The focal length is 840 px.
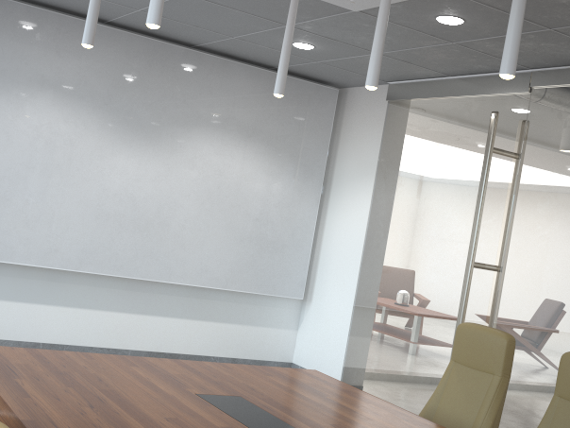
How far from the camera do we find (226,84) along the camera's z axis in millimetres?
8979

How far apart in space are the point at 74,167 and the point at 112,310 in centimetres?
160

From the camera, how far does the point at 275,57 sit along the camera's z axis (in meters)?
8.74

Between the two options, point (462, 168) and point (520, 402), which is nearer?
point (520, 402)

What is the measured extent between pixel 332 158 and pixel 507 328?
3363 millimetres

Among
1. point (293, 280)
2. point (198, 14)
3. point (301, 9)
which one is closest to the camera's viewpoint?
point (301, 9)

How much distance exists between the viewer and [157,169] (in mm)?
8644

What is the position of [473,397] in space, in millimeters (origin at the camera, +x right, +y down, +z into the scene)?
(1106, 1078, 5035)

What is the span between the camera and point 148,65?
849cm

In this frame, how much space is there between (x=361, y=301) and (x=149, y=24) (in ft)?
18.2

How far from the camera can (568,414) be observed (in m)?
4.50

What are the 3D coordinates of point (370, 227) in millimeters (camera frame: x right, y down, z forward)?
(912, 140, 9055)

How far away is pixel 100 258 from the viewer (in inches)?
331

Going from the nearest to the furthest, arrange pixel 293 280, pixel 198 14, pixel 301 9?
pixel 301 9 < pixel 198 14 < pixel 293 280

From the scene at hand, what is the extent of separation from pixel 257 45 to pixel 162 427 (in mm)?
5491

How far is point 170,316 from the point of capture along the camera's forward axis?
9088 millimetres

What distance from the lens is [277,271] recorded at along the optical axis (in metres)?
9.52

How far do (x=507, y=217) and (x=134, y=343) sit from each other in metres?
4.06

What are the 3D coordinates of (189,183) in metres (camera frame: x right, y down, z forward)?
(-1.02, -0.32, 8.85)

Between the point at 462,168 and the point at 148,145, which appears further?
the point at 148,145

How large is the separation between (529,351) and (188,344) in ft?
12.4

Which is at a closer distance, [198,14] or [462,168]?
[198,14]

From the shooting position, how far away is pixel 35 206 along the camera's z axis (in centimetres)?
801
